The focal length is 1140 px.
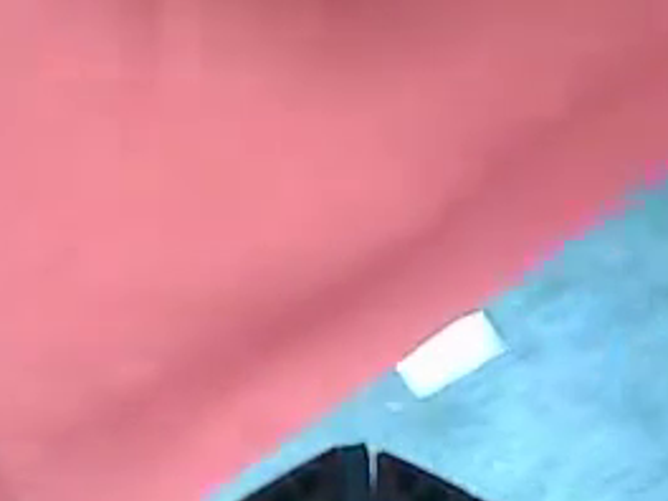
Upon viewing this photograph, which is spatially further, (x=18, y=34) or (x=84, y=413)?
(x=84, y=413)

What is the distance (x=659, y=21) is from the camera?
0.554ft

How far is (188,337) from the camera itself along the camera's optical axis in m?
0.192

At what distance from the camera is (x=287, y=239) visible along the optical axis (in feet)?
0.606

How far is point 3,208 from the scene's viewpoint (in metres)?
0.183

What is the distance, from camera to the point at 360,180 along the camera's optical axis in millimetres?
180

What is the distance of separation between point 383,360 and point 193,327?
1.27 inches

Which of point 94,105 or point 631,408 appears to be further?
point 631,408

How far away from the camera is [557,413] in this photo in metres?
0.198

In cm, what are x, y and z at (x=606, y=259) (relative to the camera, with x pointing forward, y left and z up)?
(18.6, -4.5, -0.1)

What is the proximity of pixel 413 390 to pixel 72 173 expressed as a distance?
0.219 ft

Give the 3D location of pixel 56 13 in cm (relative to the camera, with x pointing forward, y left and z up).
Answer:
(16.9, 3.9, 3.4)

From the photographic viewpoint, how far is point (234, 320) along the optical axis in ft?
0.626

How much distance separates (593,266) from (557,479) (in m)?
0.043

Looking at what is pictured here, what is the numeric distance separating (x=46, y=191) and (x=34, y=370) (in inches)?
1.29

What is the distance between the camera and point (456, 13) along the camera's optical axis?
0.554ft

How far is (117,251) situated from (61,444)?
3.9cm

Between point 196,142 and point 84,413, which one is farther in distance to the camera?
point 84,413

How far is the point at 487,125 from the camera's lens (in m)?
0.176

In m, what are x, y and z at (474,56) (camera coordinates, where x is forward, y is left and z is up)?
(0.172, -0.021, 0.029)

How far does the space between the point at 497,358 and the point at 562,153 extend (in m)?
0.038
